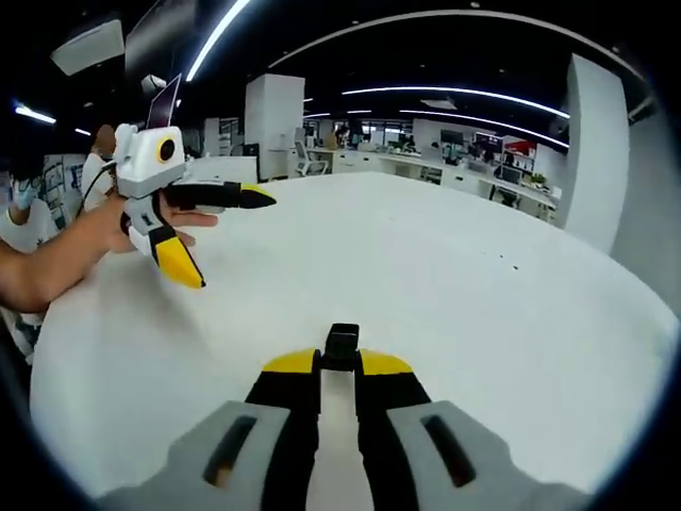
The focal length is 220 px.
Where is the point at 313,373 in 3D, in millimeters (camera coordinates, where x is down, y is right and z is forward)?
(51, -11, 86)

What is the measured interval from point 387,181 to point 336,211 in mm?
437

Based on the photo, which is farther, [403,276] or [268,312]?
[403,276]

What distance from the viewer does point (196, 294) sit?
0.612 feet

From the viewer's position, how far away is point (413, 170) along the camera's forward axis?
9.243 feet

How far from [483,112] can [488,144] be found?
1.597 meters

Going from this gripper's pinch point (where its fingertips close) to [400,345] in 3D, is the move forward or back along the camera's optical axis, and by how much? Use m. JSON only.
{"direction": "forward", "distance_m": 0.023}

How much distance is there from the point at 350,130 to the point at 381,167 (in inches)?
116.40

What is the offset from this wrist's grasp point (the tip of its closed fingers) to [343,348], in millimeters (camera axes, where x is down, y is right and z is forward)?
(3, -9, 1)

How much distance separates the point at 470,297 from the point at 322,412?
0.586 ft

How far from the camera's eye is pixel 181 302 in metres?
0.173

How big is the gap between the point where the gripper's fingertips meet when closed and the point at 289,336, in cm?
5.6

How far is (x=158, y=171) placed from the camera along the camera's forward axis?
15.4 centimetres

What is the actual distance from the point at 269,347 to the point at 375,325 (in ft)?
0.271

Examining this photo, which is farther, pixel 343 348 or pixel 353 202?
pixel 353 202

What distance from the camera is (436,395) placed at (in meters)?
0.111

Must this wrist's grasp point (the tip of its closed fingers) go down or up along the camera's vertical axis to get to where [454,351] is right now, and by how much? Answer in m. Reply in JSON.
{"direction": "down", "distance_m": 0.019}

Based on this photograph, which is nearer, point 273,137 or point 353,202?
point 353,202

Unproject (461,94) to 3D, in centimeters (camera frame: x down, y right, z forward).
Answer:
(-341.3, 261.2, 336.2)

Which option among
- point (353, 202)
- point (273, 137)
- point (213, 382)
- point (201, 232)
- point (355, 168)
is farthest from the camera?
point (273, 137)

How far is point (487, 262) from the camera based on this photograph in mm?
264

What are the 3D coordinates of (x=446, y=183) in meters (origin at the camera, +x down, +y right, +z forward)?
(-0.661, 1.014, 1.884)

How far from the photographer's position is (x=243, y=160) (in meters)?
1.809

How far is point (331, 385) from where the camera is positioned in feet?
0.399

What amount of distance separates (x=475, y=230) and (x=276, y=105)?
4.762 meters

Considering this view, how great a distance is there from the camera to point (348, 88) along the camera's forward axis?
430.9cm

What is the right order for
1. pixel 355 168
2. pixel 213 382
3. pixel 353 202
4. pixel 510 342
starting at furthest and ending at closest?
pixel 355 168 → pixel 353 202 → pixel 510 342 → pixel 213 382
